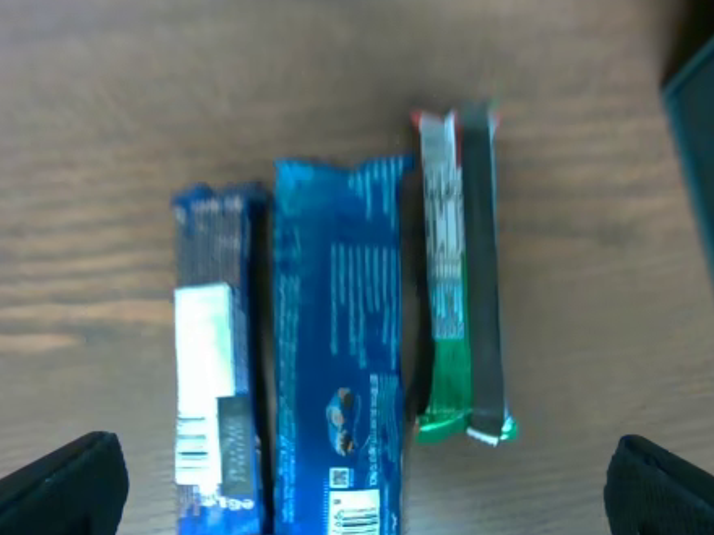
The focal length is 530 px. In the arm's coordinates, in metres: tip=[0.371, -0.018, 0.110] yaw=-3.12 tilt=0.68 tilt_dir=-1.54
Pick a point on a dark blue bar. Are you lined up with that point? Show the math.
Dark blue bar: at (215, 359)
Going straight down, the gripper lands at: (360, 436)
Offset right in the picture: about -0.054 m
Offset up in the picture: about 0.025 m
Picture right, in the arm's axes = (cos(yaw), sin(yaw)) = (cos(-3.12), sin(-3.12)) = (-1.000, -0.022)
Picture up, in the arm's axes = (-sin(yaw), cos(yaw)) = (0.022, -1.000)
Move = offset right * picture right + offset up * picture up = -0.054 * (-1.000, -0.022) + 0.025 * (0.022, -1.000) = (0.055, -0.024) m
New position = tip + move = (0.371, -0.018) + (0.055, -0.024) = (0.426, -0.042) m
Distance to move = sqrt(0.055^2 + (-0.024)^2) = 0.060 m
Lined up (within 0.02 m)? 0.060 >= 0.02, so no
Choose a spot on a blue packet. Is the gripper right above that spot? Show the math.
Blue packet: at (336, 375)
Going straight down, the gripper lands at: (360, 436)
Offset right in the picture: about -0.008 m
Offset up in the picture: about 0.019 m
Picture right, in the arm's axes = (cos(yaw), sin(yaw)) = (cos(-3.12), sin(-3.12)) = (-1.000, -0.022)
Picture up, in the arm's axes = (-sin(yaw), cos(yaw)) = (0.022, -1.000)
Move = offset right * picture right + offset up * picture up = -0.008 * (-1.000, -0.022) + 0.019 * (0.022, -1.000) = (0.008, -0.019) m
New position = tip + move = (0.371, -0.018) + (0.008, -0.019) = (0.379, -0.037) m
Distance to move = sqrt(0.008^2 + (-0.019)^2) = 0.021 m
Lined up (within 0.02 m)? 0.021 >= 0.02, so no
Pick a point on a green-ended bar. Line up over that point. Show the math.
Green-ended bar: at (463, 278)
Going straight down, the gripper lands at: (360, 436)
Offset right in the picture: about 0.038 m
Offset up in the picture: about 0.056 m
Picture right, in the arm's axes = (cos(yaw), sin(yaw)) = (cos(-3.12), sin(-3.12)) = (-1.000, -0.022)
Picture up, in the arm's axes = (-sin(yaw), cos(yaw)) = (0.022, -1.000)
Move = offset right * picture right + offset up * picture up = 0.038 * (-1.000, -0.022) + 0.056 * (0.022, -1.000) = (-0.037, -0.057) m
New position = tip + move = (0.371, -0.018) + (-0.037, -0.057) = (0.334, -0.075) m
Distance to move = sqrt((-0.037)^2 + (-0.057)^2) = 0.068 m
Already lined up (within 0.02 m)? 0.068 >= 0.02, so no
